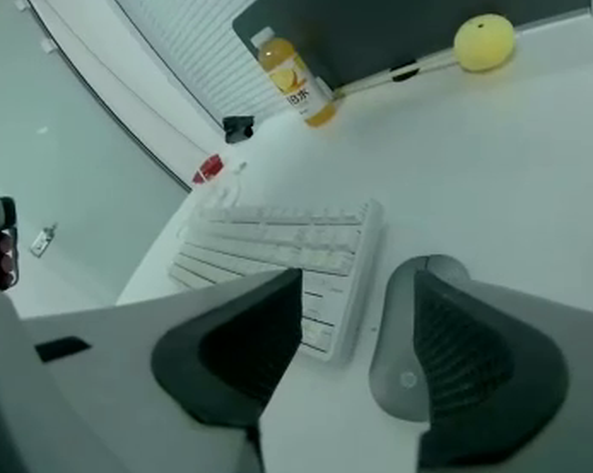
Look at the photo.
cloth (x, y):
no cloth visible
